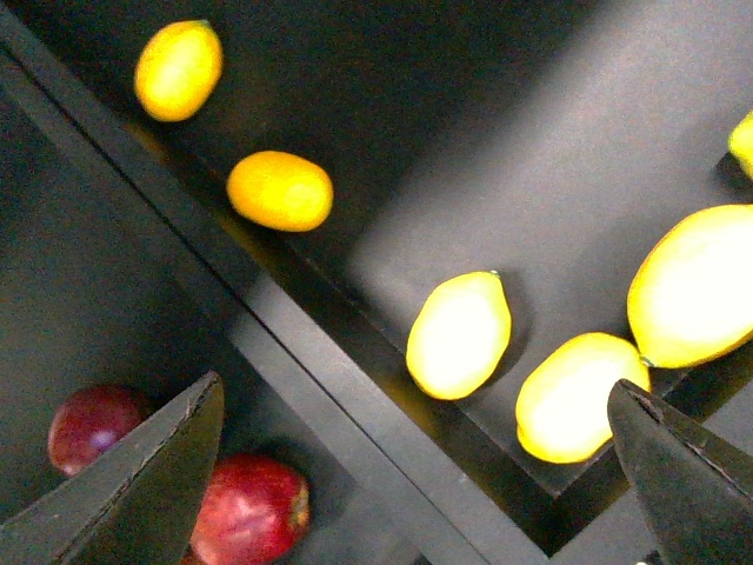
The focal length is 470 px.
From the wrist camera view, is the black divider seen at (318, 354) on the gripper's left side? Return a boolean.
True
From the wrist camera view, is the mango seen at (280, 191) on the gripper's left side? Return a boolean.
True
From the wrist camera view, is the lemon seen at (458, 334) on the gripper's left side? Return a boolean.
False
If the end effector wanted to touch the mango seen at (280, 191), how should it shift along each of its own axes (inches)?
3.0 in left, 1.4 in down, 9.4 in forward
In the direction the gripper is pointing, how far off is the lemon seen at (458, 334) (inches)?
About 5.6 in
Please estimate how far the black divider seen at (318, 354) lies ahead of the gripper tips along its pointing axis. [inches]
About 5.8 in
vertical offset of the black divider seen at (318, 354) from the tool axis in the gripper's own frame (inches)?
4.2 in down
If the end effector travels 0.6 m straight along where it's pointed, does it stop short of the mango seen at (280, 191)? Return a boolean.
False
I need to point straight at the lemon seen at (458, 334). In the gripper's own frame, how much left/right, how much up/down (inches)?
1.5 in right, 3.4 in down
